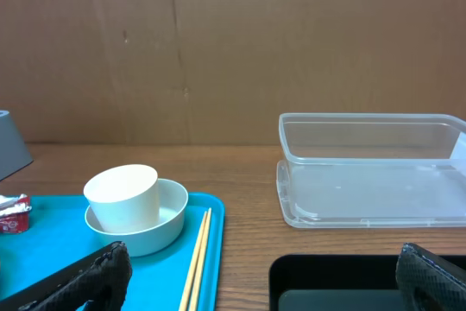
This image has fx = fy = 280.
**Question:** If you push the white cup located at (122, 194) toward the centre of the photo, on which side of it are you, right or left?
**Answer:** Left

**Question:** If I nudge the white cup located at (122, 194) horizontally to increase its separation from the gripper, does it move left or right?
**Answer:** Left

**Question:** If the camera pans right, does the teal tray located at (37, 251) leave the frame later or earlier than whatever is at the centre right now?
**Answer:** Earlier

